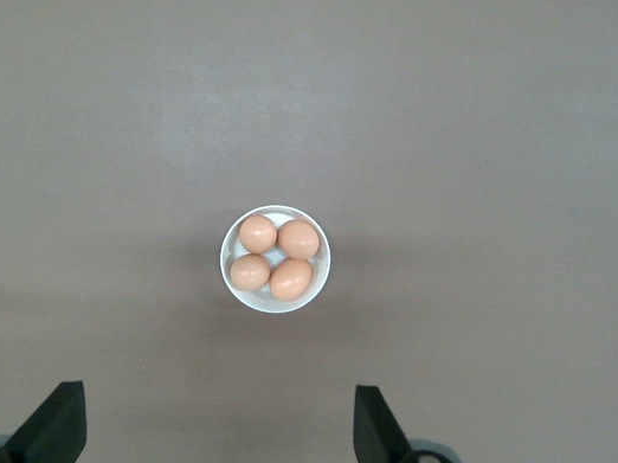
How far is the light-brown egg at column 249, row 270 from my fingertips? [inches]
13.1 inches
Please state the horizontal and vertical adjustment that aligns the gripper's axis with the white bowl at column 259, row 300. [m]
0.021 metres right / 0.060 metres down
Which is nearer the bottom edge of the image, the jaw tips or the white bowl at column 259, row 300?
the jaw tips
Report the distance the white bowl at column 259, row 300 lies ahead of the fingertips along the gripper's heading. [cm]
34.2 centimetres
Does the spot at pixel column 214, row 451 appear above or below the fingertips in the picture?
below
